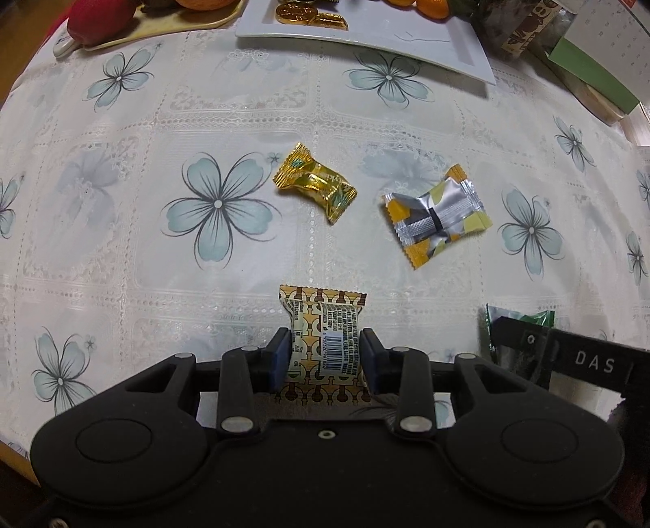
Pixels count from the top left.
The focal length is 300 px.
The point at (536, 70) sits 11.0 in from the camera.
The depth of the point at (440, 220) is 7.6 in.
In camera coordinates, the point at (466, 243) has a depth of 8.3 in.
The distance from the camera to the point at (250, 228) is 7.5 in.
The point at (299, 293) is at a depth of 6.9 in.
From the viewpoint of this photo, the point at (137, 346) is 6.5 in away.
From the lens, the point at (273, 167) is about 7.8 in away.
